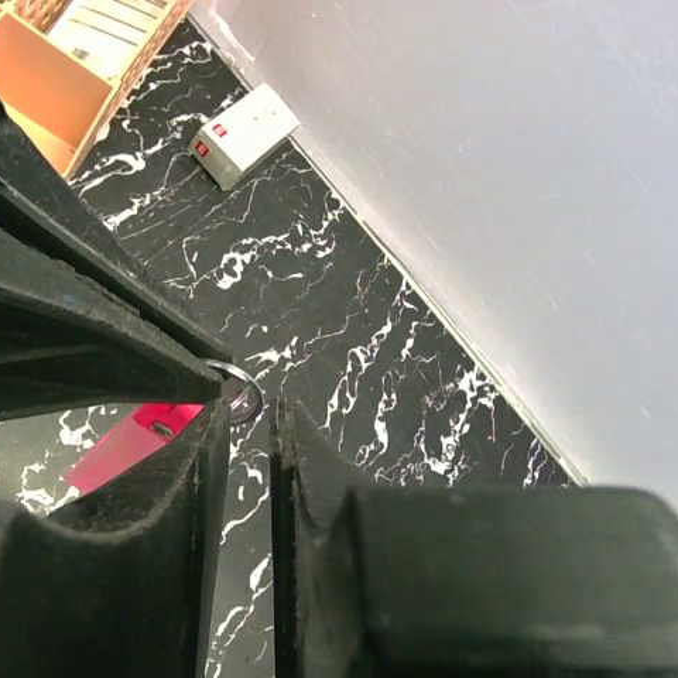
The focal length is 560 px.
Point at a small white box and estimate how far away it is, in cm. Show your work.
Position in the image: (247, 130)
Edge pixels: (223, 112), (264, 157)
Size in pixels = √((264 - 223)² + (157 - 112)²) = 61 px
Real size ≈ 5.6 cm
Distance = focal length · real size / size in pixels = 560 · 5.6 / 61 = 51.4 cm
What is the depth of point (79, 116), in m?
0.43
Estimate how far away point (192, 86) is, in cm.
55.5
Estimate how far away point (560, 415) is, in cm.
69.3
